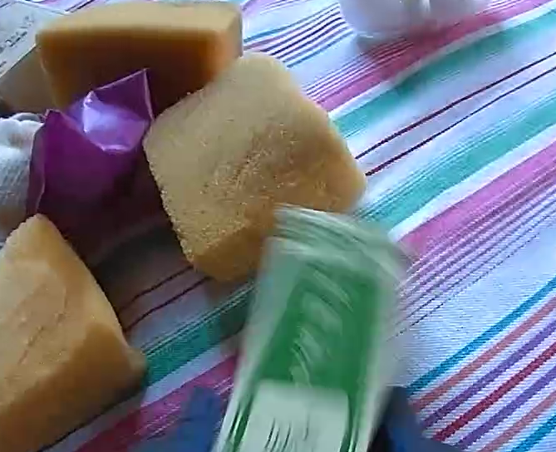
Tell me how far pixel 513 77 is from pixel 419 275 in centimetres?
10.2

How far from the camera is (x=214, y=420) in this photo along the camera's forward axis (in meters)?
0.10

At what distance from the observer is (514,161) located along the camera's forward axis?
0.17 metres

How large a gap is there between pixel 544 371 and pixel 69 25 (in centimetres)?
21.1

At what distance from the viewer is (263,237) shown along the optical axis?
14.5cm

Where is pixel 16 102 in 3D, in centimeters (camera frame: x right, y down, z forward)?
(-12.3, -6.0, 21.4)

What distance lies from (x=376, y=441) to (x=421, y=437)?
11 mm

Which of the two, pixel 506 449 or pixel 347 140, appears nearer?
pixel 506 449

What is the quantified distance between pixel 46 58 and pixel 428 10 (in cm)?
16.1

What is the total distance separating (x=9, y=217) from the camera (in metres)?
0.17

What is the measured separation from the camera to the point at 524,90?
184mm

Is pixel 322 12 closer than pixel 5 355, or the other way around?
pixel 5 355

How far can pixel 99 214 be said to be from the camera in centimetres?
17.6

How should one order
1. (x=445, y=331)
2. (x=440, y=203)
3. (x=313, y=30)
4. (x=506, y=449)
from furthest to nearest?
(x=313, y=30) → (x=440, y=203) → (x=445, y=331) → (x=506, y=449)

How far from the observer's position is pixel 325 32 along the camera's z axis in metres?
0.24

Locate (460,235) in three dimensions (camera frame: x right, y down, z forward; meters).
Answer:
(0.057, 0.003, 0.153)

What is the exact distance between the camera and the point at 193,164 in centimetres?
15.3

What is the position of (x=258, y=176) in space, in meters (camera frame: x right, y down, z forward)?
(-0.005, -0.014, 0.144)

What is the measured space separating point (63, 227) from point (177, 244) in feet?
0.14

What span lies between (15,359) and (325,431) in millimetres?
94

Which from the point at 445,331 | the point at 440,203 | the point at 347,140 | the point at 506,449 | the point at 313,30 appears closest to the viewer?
the point at 506,449

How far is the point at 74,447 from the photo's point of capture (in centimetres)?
14.3

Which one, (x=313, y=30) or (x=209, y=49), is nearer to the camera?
(x=209, y=49)
